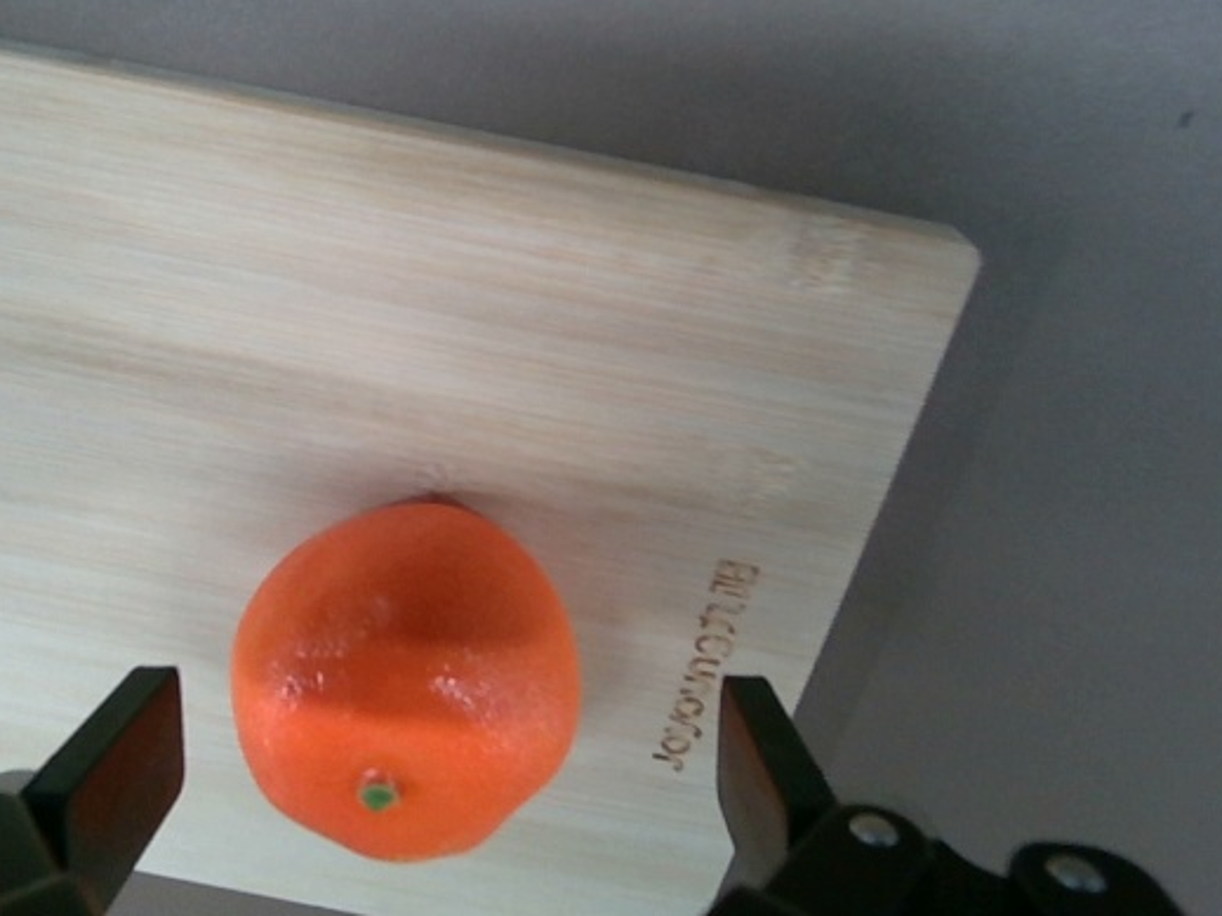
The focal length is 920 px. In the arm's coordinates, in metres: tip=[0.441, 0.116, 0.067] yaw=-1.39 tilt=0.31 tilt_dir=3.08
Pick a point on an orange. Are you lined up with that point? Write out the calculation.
Orange: pixel (403, 665)
Where the gripper would land: (460, 675)
Error right in the picture ≈ -0.011 m
Error up in the picture ≈ 0.001 m
Picture right, in the arm's axes = (cos(yaw), sin(yaw)) = (cos(-1.39), sin(-1.39)) = (0.180, -0.984)
Picture up, in the arm's axes = (-sin(yaw), cos(yaw)) = (0.984, 0.180)
Move = error right × picture right + error up × picture up = -0.011 × (0.180, -0.984) + 0.001 × (0.984, 0.180) = (-0.001, 0.011) m
New position = tip + move = (0.441, 0.116) + (-0.001, 0.011) = (0.440, 0.127) m
Distance to move = √((-0.001)² + 0.011²) = 0.011 m
Lined up (within 0.02 m)? 0.011 < 0.02, so yes
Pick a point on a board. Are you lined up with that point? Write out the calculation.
Board: pixel (121, 328)
Where the gripper would land: (460, 675)
Error right in the picture ≈ -0.081 m
Error up in the picture ≈ 0.054 m
Picture right, in the arm's axes = (cos(yaw), sin(yaw)) = (cos(-1.39), sin(-1.39)) = (0.180, -0.984)
Picture up, in the arm's axes = (-sin(yaw), cos(yaw)) = (0.984, 0.180)
Move = error right × picture right + error up × picture up = -0.081 × (0.180, -0.984) + 0.054 × (0.984, 0.180) = (0.039, 0.089) m
New position = tip + move = (0.441, 0.116) + (0.039, 0.089) = (0.480, 0.205) m
Distance to move = √(0.039² + 0.089²) = 0.097 m
Lined up (within 0.02 m)? 0.097 ≥ 0.02, so no
